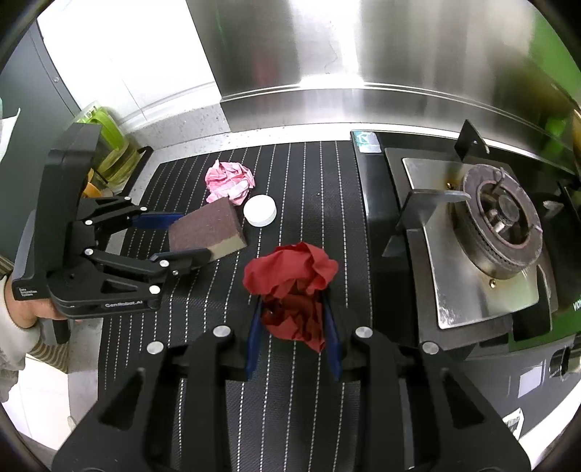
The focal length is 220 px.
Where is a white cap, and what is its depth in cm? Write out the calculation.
Location: (261, 207)
Opposite edges: (245, 218), (275, 203)
Span in pixels = sqrt((275 - 245)^2 + (218 - 203)^2) = 34 px
Real span: about 3.2 cm
Distance from the camera = focal length * real span / span in pixels = 220 * 3.2 / 34 = 20.7 cm
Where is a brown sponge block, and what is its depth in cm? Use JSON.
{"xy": [212, 227], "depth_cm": 19.4}
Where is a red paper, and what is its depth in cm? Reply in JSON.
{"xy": [293, 300], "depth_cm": 11.4}
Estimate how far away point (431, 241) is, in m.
0.175
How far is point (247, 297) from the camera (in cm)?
18.8
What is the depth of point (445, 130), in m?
0.262
